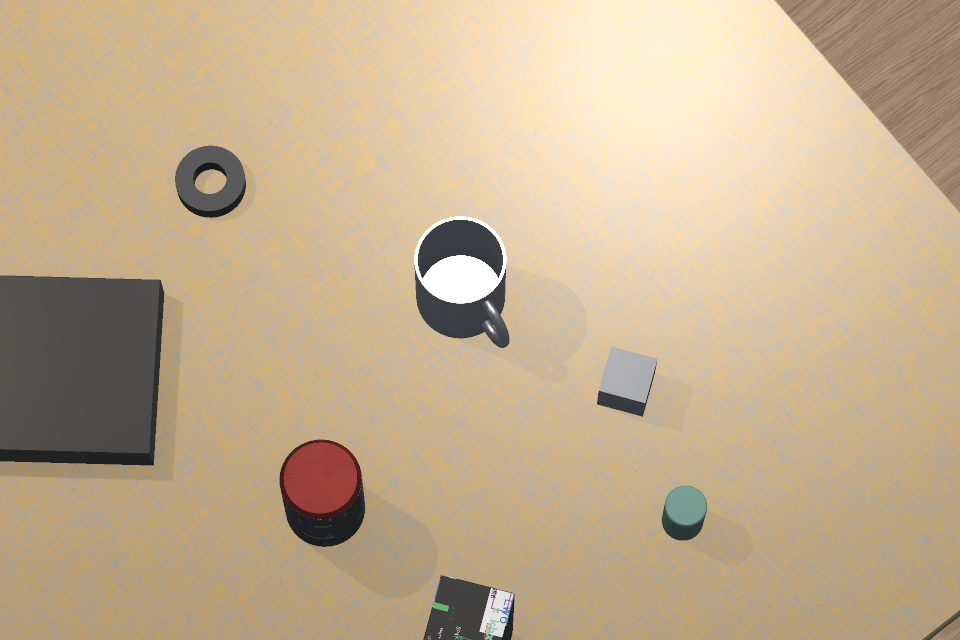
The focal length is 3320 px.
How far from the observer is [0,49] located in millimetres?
3224

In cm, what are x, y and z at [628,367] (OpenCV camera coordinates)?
(13.8, 4.4, 307.8)

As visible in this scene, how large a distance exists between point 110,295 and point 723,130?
0.609m

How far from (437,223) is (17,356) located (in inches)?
16.16

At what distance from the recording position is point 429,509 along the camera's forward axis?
3.082 metres

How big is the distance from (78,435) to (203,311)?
17.7cm

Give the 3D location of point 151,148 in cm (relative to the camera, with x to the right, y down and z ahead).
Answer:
(-31.6, -16.5, 319.2)

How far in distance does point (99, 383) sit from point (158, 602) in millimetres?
210

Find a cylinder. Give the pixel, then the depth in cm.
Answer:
(684, 513), 302.5 cm

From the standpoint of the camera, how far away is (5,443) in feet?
10.036

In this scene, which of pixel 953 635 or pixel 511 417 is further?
pixel 953 635

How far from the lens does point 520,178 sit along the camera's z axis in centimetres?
318.4

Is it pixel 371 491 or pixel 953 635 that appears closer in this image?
pixel 371 491

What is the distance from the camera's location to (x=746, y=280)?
3152 mm

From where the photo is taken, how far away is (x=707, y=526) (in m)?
3.078

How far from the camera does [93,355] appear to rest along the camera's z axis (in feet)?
10.123

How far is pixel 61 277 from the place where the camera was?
10.201 ft

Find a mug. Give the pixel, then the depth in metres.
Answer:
(462, 279), 3.148 metres
